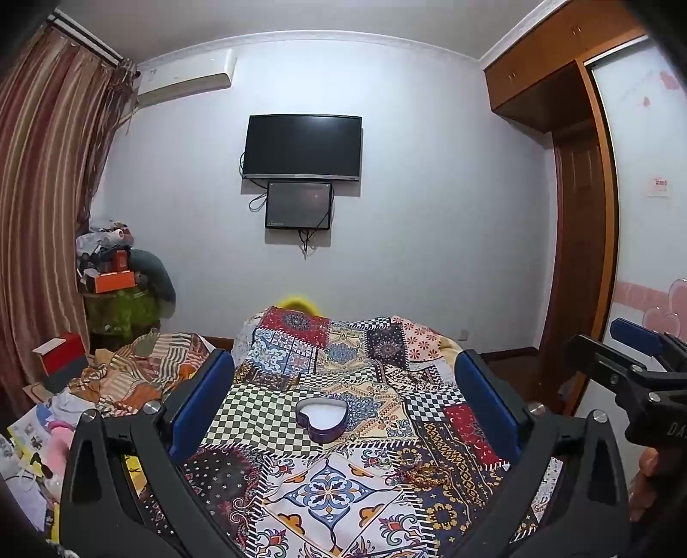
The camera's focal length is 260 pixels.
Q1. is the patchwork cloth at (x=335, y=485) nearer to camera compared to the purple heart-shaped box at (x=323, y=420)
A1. yep

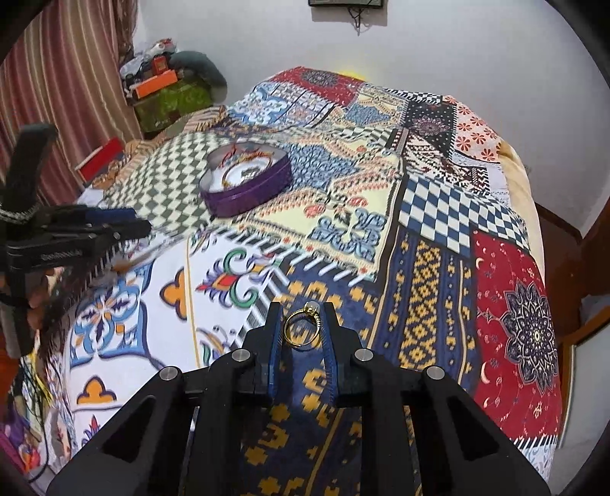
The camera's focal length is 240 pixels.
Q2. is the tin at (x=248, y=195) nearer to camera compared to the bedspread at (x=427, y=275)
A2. nope

